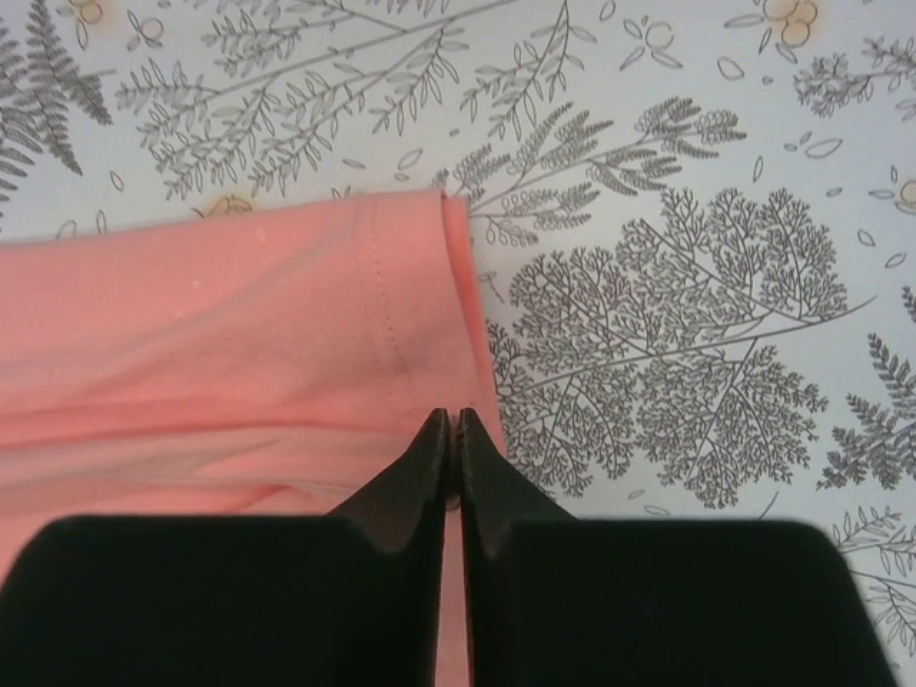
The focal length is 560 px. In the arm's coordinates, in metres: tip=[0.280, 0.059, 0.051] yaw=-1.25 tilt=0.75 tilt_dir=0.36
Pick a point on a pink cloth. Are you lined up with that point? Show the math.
Pink cloth: at (244, 364)
Going straight down, the gripper lands at: (457, 398)
Error right in the image ≈ -0.067 m
Error up in the image ≈ 0.011 m
Image right, in the arm's axes = (cos(yaw), sin(yaw)) = (cos(-1.25), sin(-1.25)) = (0.315, -0.949)
Image up, in the arm's axes = (-sin(yaw), cos(yaw)) = (0.949, 0.315)
Move = error right × image right + error up × image up = -0.067 × (0.315, -0.949) + 0.011 × (0.949, 0.315) = (-0.011, 0.067) m
Goal = tip + move = (0.280, 0.059) + (-0.011, 0.067) = (0.269, 0.126) m
Length of the move = √((-0.011)² + 0.067²) = 0.068 m
Lined up (within 0.02 m)? 0.068 ≥ 0.02, so no
